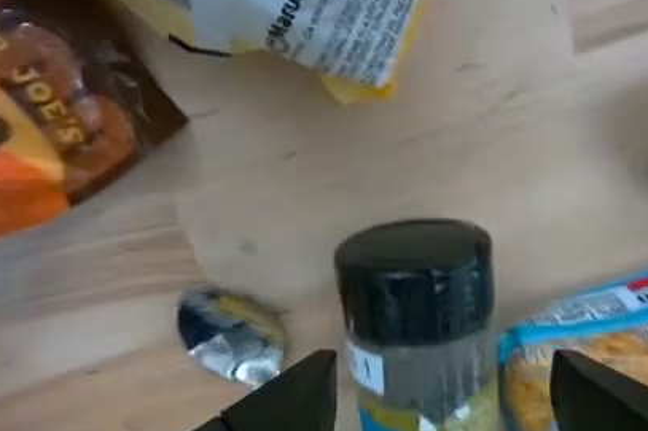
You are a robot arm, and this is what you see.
the black lid broader than 80 millimeters
Yes or no?
no
